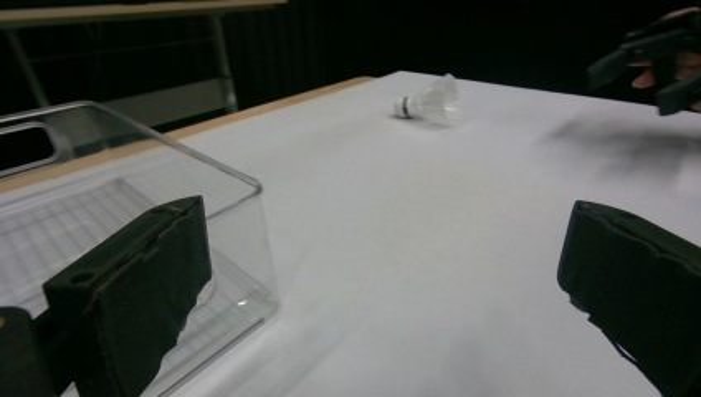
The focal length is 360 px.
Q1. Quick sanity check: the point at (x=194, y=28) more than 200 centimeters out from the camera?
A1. No

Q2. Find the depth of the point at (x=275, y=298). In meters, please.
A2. The point at (x=275, y=298) sits about 0.199 meters away.

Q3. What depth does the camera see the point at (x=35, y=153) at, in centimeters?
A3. Maybe 151.0 centimeters.

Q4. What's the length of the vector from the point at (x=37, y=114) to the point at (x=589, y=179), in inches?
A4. Around 19.2 inches, point to point.

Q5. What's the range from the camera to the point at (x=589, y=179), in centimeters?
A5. About 32.9 centimeters.

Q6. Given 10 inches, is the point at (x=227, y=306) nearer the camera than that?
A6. Yes

